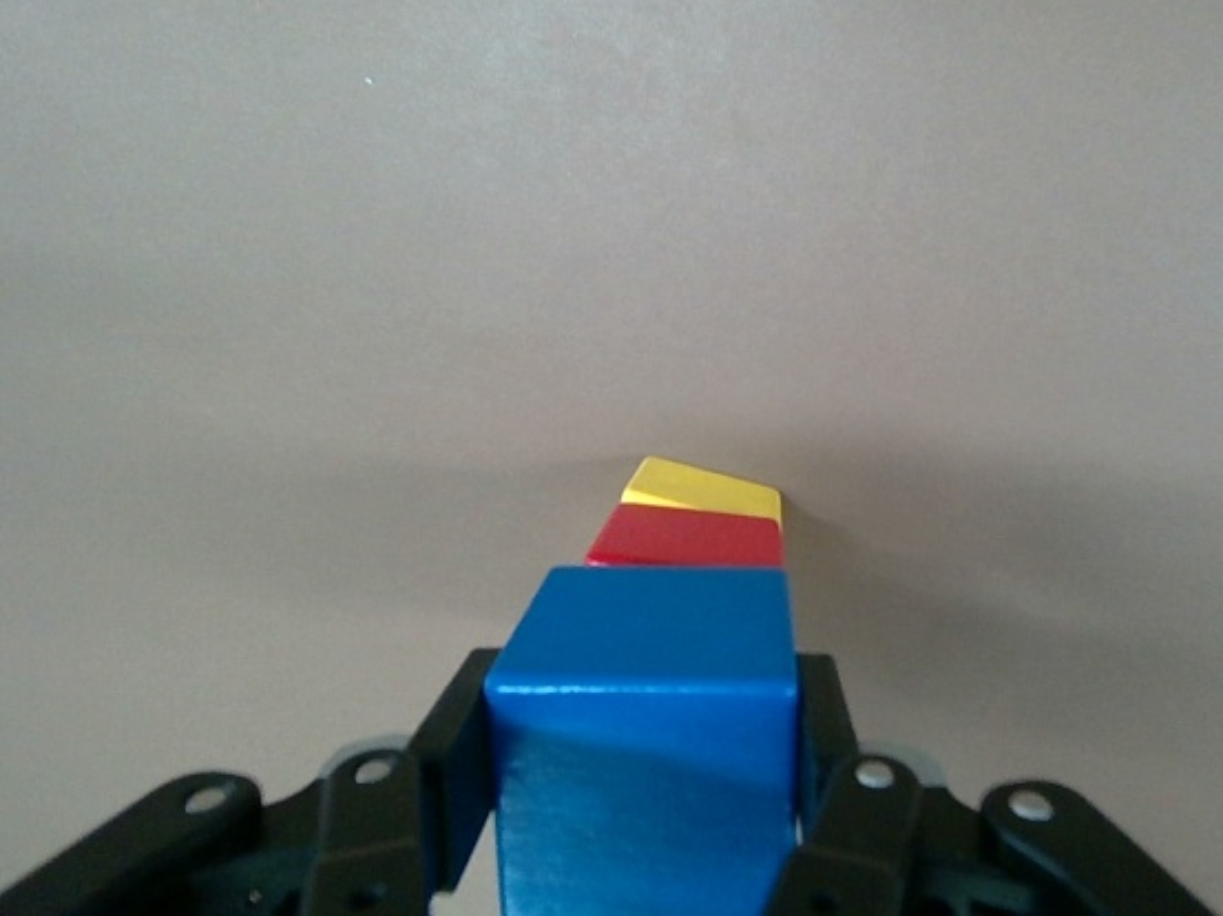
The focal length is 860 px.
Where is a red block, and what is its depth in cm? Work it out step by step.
Location: (642, 534)
Edge pixels: (598, 535), (779, 535)
Apparent span = 779 − 598 = 181 px
True span ≈ 5.1 cm
Depth = focal length × true span / apparent span = 860 × 5.1 / 181 = 24.2 cm
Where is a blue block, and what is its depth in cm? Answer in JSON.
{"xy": [642, 684], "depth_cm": 13.5}
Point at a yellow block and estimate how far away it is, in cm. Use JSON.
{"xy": [660, 483], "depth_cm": 27.3}
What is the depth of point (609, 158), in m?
0.288
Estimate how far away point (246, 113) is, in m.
0.294
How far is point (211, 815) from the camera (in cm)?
10.4
